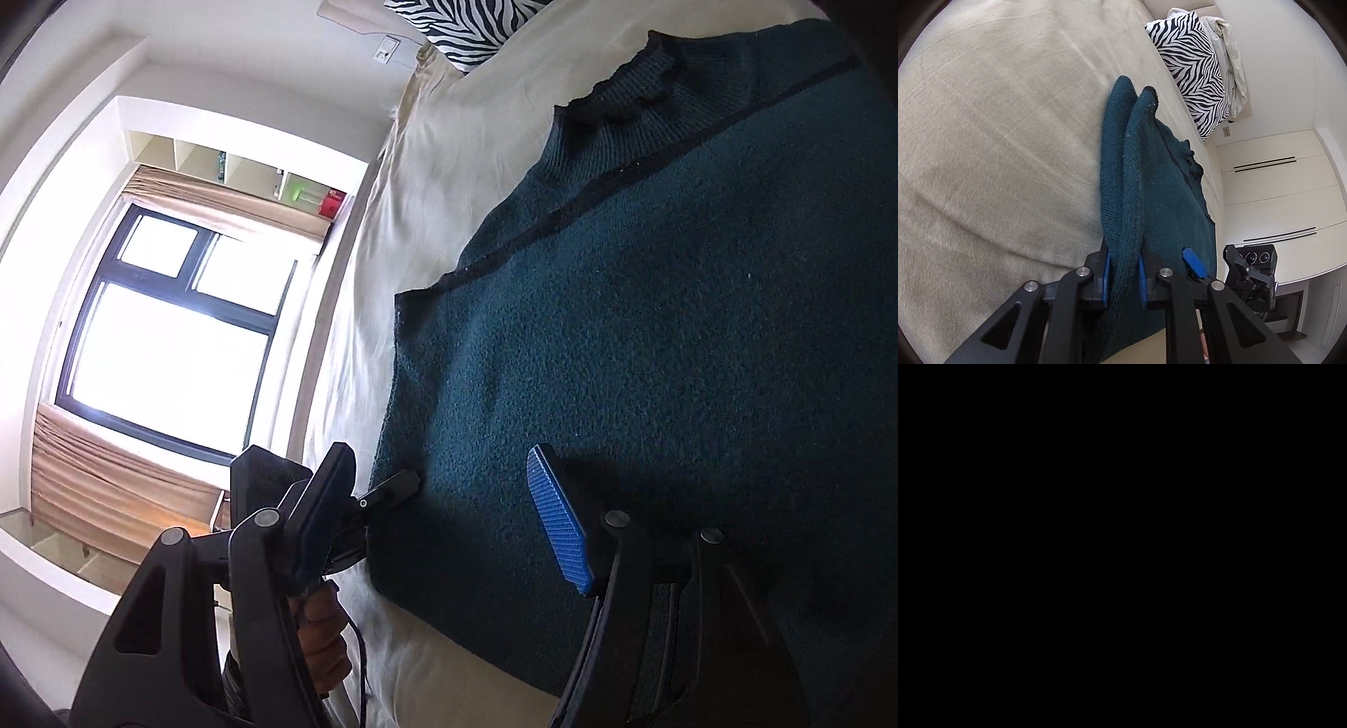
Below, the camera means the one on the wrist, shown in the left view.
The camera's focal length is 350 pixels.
Distance, the sweater at pixel 673,336 to the point at 704,403? Answer: 1.1 in
What is the direct line distance between the point at 635,259 and the point at 664,527? Answer: 4.1 in
Find the depth of the sweater at pixel 673,336. Answer: 4.1 in
